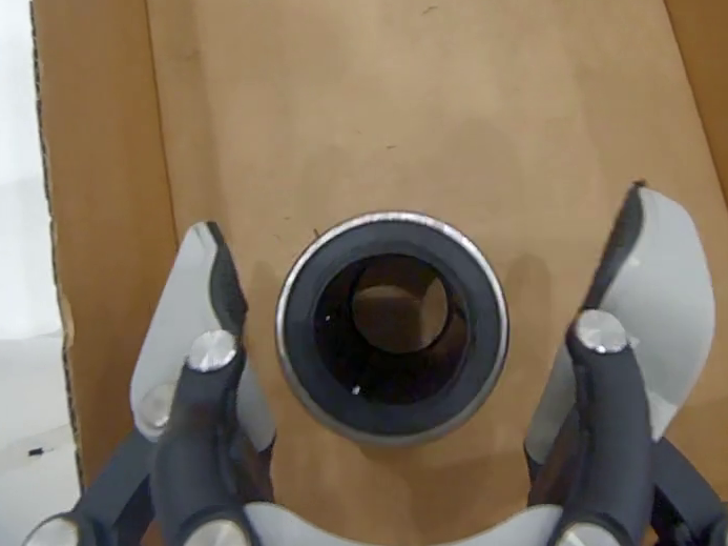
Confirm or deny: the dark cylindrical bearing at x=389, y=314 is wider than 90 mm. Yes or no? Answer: no
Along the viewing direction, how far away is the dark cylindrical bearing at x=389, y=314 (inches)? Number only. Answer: 6.9
